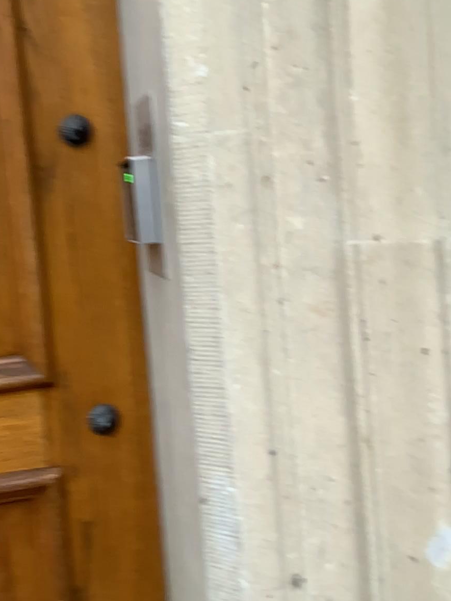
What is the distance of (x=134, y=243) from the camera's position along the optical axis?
39.0 inches

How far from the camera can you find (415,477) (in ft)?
2.75

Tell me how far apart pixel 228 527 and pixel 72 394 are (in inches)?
15.3

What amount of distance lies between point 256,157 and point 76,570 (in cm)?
70

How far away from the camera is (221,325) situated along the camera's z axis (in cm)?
82

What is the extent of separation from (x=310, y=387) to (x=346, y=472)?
10 centimetres

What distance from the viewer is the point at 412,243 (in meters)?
0.80

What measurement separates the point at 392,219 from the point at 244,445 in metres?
0.27

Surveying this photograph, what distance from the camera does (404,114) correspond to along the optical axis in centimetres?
78

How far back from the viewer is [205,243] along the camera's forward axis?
809 millimetres

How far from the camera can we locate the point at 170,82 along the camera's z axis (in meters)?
0.80

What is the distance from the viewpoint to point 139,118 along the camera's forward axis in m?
0.91

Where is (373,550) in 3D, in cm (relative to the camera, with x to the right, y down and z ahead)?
(15, 25, 86)

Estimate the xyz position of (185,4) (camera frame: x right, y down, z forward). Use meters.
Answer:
(-0.04, -0.29, 0.78)

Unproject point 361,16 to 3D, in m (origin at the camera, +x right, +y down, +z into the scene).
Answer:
(0.13, -0.27, 0.78)

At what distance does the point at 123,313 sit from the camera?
3.82 feet
